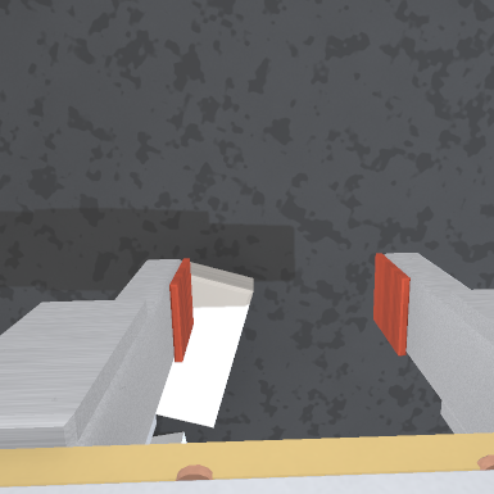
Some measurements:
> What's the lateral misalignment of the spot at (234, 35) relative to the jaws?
1.6 cm left
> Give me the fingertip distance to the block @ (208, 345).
4.3 cm
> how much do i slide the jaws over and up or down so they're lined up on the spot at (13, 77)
9.8 cm left / 7.0 cm up
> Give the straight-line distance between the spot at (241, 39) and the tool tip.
9.1 cm
